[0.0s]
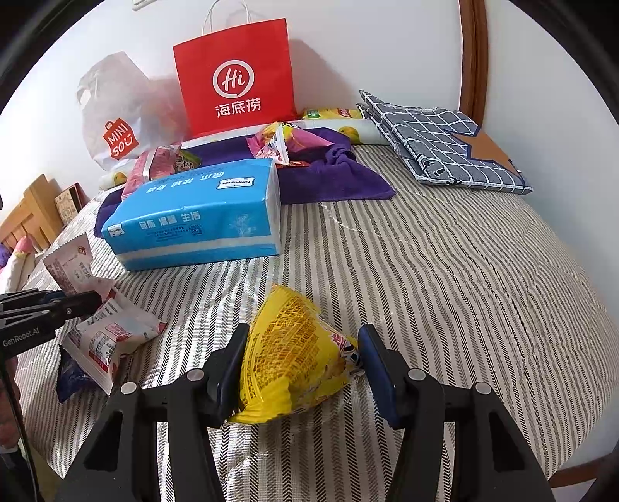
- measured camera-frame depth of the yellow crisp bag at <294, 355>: 83 mm
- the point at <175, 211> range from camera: 149 mm
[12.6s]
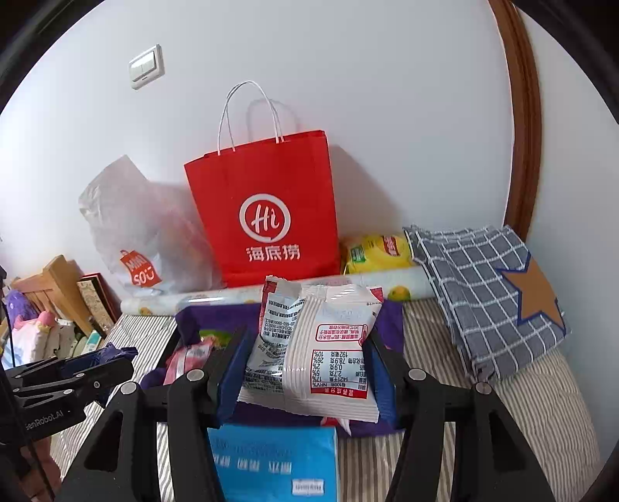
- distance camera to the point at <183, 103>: 343 mm
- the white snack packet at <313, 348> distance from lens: 102 mm
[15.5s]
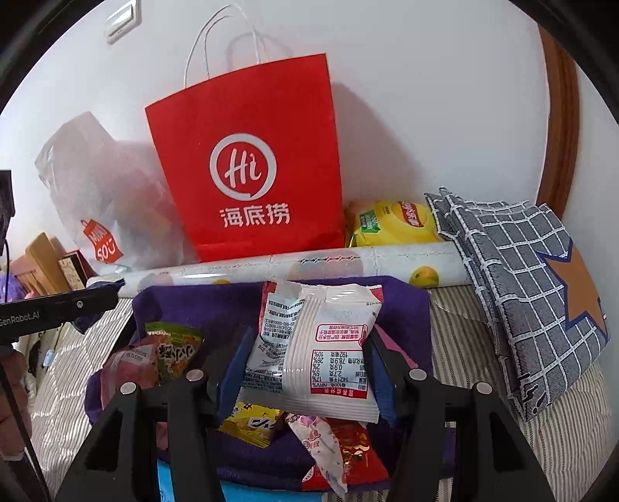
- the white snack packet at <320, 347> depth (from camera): 103 mm
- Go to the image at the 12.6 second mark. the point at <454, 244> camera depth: 393 mm
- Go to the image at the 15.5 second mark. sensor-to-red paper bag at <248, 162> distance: 248 mm
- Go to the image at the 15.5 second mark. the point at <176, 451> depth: 40 mm
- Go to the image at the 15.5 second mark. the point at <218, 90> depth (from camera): 190 mm
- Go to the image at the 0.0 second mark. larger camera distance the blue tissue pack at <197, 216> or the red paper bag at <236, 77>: the red paper bag
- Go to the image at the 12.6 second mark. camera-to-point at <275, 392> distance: 97 mm
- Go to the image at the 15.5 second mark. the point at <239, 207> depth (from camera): 287 mm
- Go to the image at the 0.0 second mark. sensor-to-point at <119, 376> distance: 114 mm
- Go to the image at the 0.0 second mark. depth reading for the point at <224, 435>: 96 mm
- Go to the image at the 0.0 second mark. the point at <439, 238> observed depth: 197 mm
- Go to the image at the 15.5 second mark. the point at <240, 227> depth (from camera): 307 mm
